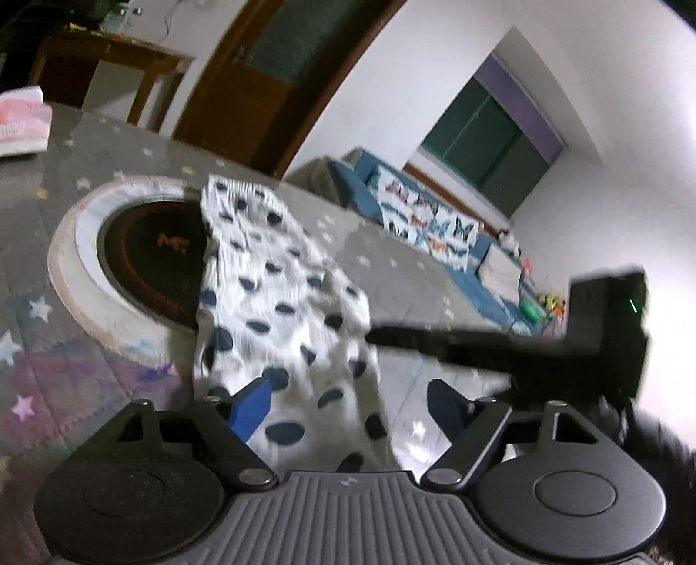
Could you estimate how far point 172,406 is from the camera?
0.175 m

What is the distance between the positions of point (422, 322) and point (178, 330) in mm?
358

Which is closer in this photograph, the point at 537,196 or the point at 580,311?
the point at 580,311

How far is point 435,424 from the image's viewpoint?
1.043 ft

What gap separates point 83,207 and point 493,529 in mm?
391

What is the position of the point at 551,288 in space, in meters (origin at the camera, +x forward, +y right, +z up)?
(3.060, 2.198, 0.189)

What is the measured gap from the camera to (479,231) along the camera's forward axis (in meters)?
2.655

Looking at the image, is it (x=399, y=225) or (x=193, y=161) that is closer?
(x=193, y=161)

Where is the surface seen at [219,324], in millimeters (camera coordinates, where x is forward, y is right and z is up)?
(220, -94, -13)

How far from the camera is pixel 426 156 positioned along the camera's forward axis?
9.100 feet

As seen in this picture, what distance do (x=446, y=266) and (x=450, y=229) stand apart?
0.347 m

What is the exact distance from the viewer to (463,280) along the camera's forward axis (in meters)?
2.460

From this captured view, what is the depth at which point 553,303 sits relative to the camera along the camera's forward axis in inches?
114.18

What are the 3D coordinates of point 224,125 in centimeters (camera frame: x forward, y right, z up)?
(198.4, -92.9, 132.9)

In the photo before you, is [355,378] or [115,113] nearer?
[355,378]

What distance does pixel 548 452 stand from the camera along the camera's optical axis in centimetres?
6.1

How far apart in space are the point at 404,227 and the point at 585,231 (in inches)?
91.03

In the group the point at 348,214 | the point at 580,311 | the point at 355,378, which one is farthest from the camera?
the point at 348,214

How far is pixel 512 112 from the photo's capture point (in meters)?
2.789

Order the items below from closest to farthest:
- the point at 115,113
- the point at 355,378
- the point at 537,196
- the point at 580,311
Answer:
the point at 580,311 < the point at 355,378 < the point at 115,113 < the point at 537,196

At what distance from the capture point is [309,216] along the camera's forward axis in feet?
1.849

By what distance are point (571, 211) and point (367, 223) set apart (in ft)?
11.544

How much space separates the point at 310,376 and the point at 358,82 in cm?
225.2
